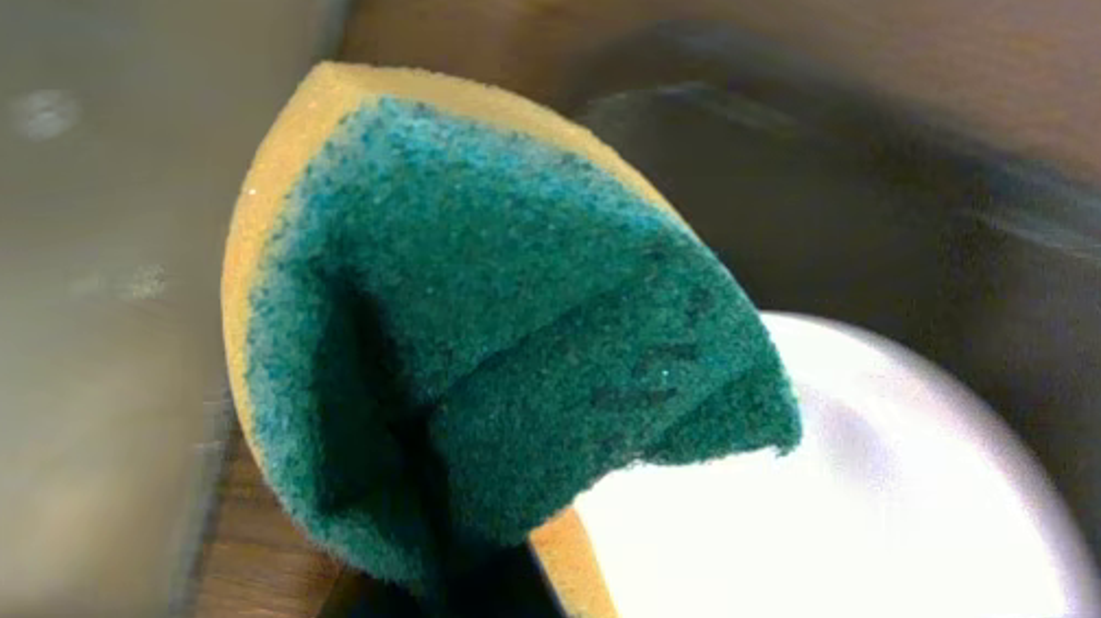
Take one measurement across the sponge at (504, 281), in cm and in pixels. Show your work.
Physical size ≈ 4.7 cm
Endpoints: (239, 414), (665, 202)
Apparent size = √((665 - 239)² + (414 - 202)²) = 476 px
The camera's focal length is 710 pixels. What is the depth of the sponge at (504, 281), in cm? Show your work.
Depth = focal length × physical size / apparent size = 710 × 4.7 / 476 = 7.0 cm
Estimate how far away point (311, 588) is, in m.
0.182
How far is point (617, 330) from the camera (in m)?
0.072
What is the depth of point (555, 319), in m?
0.073
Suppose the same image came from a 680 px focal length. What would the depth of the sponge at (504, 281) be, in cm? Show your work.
Depth = focal length × physical size / apparent size = 680 × 4.7 / 476 = 6.7 cm
